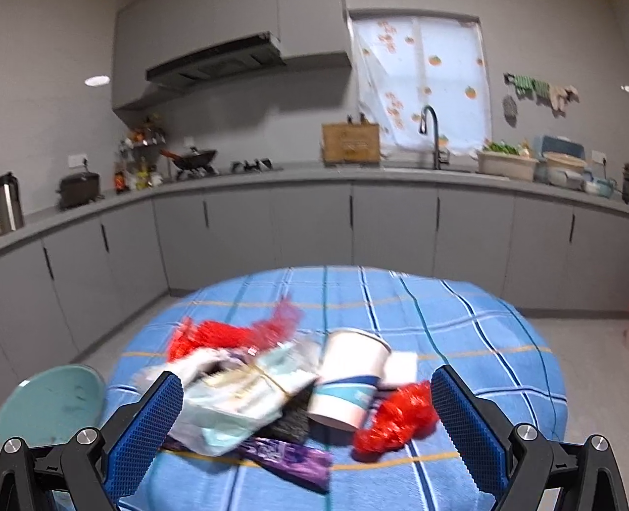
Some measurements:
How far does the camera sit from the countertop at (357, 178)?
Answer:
1.448 m
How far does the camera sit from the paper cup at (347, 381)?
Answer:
0.257 m
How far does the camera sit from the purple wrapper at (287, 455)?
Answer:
0.204 m
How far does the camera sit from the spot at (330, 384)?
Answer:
0.260 m
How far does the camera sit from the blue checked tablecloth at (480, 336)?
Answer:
0.389 m
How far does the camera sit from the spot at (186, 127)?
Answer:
2.128 m
